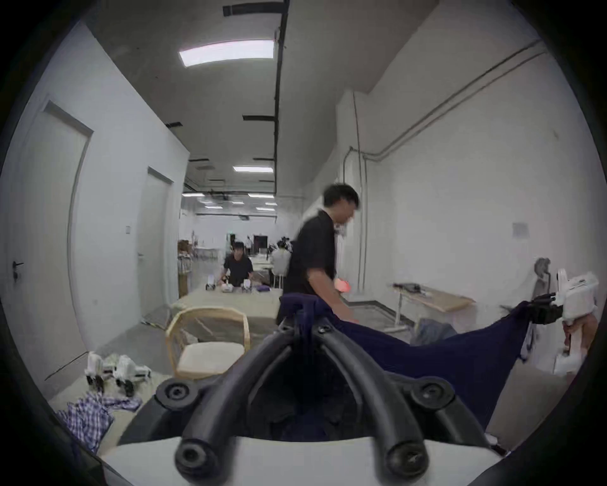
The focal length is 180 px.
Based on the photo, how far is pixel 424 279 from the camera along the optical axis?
227.9cm

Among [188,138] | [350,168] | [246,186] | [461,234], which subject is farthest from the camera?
[246,186]

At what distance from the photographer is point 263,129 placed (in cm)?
519.8

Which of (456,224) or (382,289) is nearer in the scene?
(456,224)

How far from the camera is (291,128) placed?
5233 millimetres

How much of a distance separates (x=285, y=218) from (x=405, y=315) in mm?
5901

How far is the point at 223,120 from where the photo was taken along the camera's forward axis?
4588mm

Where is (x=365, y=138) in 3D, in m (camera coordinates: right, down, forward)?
(1.446, -2.457, 3.606)

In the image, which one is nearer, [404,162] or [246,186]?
[404,162]

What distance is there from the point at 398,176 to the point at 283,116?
13.224 feet

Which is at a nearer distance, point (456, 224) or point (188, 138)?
point (456, 224)

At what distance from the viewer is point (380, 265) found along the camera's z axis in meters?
3.545

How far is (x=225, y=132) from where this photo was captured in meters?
5.181

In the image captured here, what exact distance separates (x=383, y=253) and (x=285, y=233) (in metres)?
4.620

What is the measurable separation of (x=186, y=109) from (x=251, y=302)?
596.4cm

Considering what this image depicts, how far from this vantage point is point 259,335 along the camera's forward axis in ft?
5.515

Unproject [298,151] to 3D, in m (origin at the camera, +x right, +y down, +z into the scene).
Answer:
(-0.205, -3.560, 6.402)

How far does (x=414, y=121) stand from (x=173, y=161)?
4374 millimetres

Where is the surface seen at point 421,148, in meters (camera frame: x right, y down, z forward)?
(1.894, -1.535, 2.231)

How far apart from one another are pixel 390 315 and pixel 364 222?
6.331ft

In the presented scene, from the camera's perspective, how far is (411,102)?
2.191 m

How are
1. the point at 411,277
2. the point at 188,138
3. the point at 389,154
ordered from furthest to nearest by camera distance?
the point at 188,138 > the point at 389,154 > the point at 411,277

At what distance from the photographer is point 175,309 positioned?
5.113 ft
